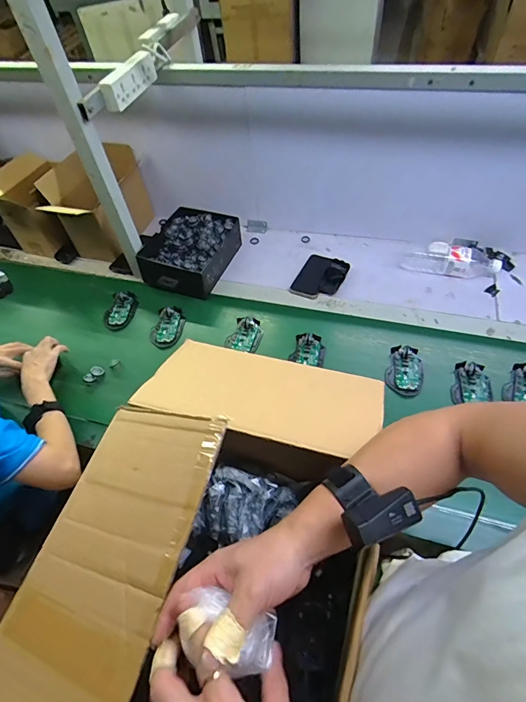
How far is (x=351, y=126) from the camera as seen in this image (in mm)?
856

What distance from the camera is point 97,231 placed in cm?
103.5

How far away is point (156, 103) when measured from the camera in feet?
3.133

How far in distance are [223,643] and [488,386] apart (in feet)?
2.208

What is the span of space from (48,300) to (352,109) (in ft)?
2.796

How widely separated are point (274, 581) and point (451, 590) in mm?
149

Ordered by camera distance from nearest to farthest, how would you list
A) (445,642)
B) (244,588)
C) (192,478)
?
(445,642)
(244,588)
(192,478)

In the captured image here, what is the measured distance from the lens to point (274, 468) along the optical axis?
0.573 metres

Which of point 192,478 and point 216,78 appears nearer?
point 192,478

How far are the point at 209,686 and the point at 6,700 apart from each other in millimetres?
210

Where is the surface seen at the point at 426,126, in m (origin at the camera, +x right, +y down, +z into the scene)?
(0.343, -0.470, 0.824)

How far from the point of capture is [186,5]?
1011 millimetres

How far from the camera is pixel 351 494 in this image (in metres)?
0.384

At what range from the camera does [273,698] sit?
1.059 ft

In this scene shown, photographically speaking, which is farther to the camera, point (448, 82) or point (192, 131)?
point (192, 131)

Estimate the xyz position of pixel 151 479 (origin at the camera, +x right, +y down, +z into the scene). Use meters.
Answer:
(-0.127, 0.146, 0.449)

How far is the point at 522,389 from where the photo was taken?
0.758 meters

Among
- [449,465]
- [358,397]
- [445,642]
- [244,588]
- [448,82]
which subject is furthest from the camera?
[448,82]

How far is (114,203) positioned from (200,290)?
0.889ft

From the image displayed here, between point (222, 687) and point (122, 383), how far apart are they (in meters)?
0.660

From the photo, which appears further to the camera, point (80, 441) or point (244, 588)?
point (80, 441)

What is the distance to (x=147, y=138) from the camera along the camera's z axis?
41.00 inches

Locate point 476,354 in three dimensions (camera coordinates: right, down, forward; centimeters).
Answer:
(43.6, 0.7, 80.7)
